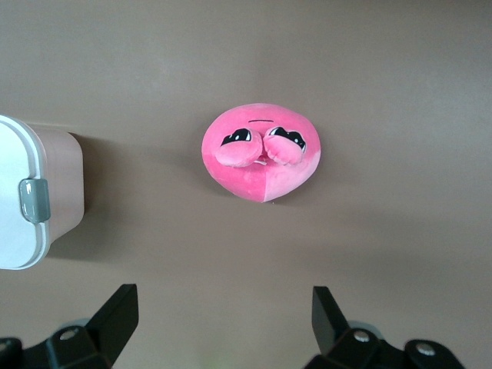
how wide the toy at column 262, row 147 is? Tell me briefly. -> 15.6 centimetres, roughly.
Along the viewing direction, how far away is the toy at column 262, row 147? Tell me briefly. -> About 37.9 centimetres from the camera.
